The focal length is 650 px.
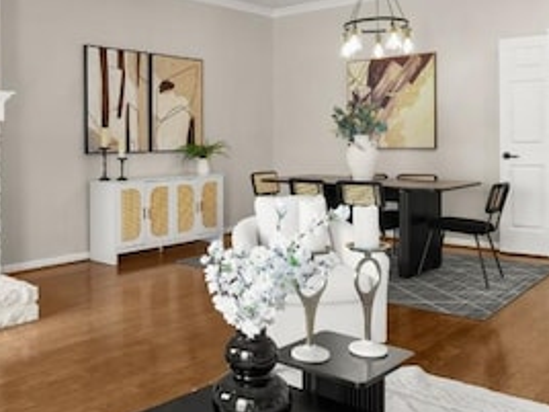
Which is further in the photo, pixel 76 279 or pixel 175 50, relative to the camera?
pixel 175 50

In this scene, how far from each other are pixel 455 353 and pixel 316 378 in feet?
5.94

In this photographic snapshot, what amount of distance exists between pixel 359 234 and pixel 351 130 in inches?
97.9

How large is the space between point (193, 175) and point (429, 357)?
405 cm

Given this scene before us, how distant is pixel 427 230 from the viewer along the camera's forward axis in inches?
239

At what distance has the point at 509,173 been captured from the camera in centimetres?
712

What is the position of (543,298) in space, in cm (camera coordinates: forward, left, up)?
(532, -195, -65)

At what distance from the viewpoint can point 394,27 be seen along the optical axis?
5.47m

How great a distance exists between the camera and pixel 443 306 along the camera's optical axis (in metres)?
4.97

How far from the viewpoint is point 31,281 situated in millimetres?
5322

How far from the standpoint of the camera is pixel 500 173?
7.18m

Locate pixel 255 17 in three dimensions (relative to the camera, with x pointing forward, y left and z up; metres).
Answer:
(8.24, 0.26, 2.44)

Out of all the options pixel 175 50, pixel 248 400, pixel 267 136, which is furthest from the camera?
pixel 267 136

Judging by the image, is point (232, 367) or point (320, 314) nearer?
point (232, 367)

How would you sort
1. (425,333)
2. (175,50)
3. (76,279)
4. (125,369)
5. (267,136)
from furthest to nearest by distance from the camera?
(267,136) > (175,50) > (76,279) > (425,333) > (125,369)

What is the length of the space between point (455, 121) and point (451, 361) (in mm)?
4097

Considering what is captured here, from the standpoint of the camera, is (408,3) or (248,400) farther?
(408,3)

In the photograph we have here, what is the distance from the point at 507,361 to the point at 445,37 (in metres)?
4.38

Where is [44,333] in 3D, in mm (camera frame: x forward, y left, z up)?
(4061, 1474, -806)

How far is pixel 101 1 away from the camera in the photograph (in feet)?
20.4

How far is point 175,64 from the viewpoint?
23.2ft

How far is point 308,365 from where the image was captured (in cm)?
225

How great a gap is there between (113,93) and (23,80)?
40.9 inches
